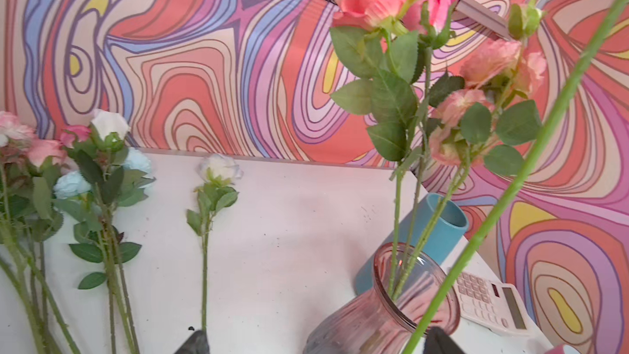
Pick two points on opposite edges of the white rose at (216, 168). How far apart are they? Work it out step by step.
Actual span ≈ 7.8 cm
Edge pixels: (199, 166), (241, 171)
Span in pixels = √((241 − 199)² + (171 − 166)²) = 42 px
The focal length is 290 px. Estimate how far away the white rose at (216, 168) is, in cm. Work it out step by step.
Depth = focal length × actual span ÷ span in pixels = 290 × 7.8 ÷ 42 = 53.9 cm
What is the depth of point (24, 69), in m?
0.460
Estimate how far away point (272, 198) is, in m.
0.633
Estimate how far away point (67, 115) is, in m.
0.524
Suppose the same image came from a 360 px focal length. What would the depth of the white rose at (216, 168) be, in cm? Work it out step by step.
Depth = focal length × actual span ÷ span in pixels = 360 × 7.8 ÷ 42 = 66.9 cm
